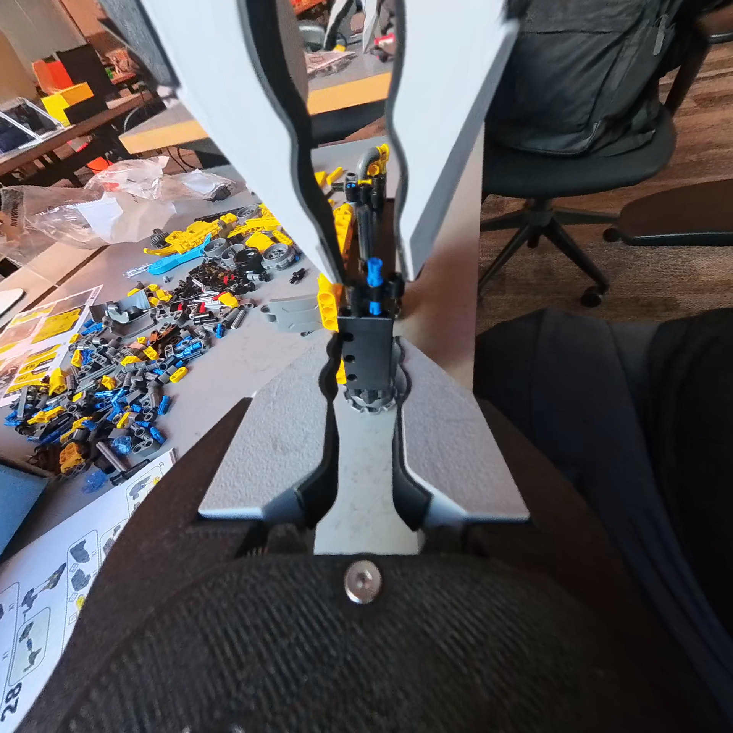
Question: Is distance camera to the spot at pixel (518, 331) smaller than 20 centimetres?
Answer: No

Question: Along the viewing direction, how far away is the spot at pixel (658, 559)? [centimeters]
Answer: 19.4 centimetres

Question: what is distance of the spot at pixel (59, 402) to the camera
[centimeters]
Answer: 27.3 centimetres

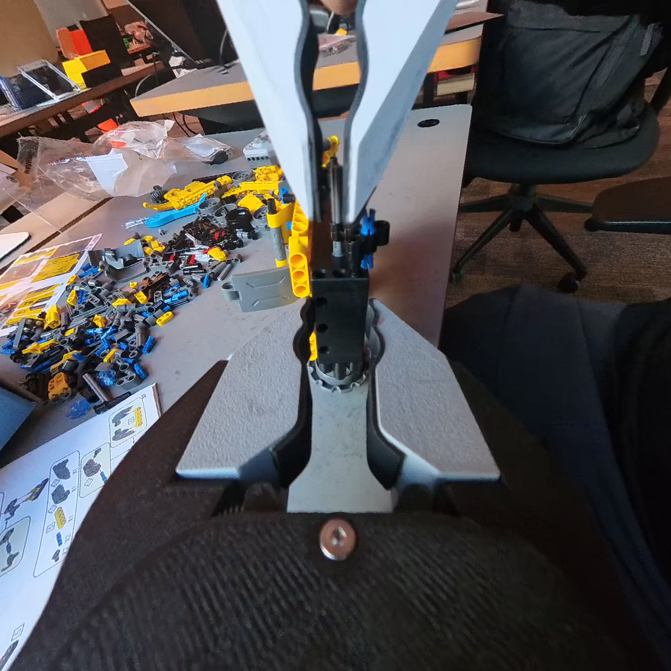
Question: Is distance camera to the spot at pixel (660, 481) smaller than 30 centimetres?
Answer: Yes

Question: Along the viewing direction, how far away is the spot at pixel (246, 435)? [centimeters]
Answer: 7.2 centimetres

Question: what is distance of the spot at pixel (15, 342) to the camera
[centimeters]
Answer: 29.6 centimetres

